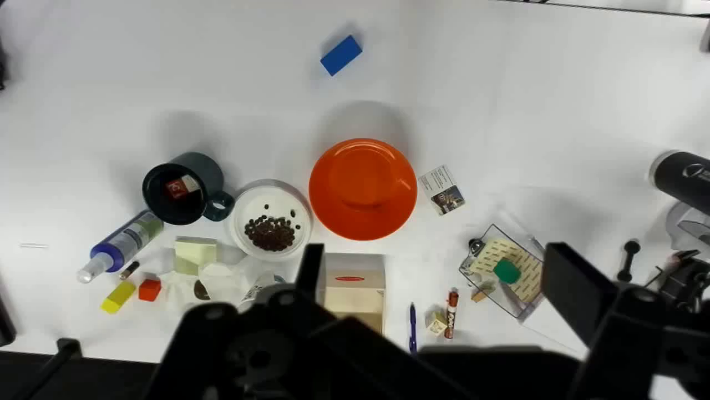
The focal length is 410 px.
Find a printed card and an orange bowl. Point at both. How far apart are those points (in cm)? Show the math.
Printed card: at (442, 190), depth ≈ 69.6 cm
Orange bowl: at (364, 189), depth ≈ 70.1 cm
Gap across the image ≈ 13.5 cm
Depth gap = 70.1 - 69.6 = 0.5 cm
Total distance = √(gap across the image² + depth gap²) = √(13.5² + 0.5²) = 13.5 cm
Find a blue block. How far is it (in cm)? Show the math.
Position in the image: (341, 55)
Edge pixels: (325, 68), (357, 41)
Span in the image = √((357 - 325)² + (68 - 41)²) = 42 px
Real span ≈ 5.9 cm
Distance from the camera = focal length × real span / span in the image = 410 × 5.9 / 42 = 57.6 cm
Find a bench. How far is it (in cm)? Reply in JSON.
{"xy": [238, 71], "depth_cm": 63.3}
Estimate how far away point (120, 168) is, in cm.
70.9
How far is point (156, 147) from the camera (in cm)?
68.9
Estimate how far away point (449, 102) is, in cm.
63.8
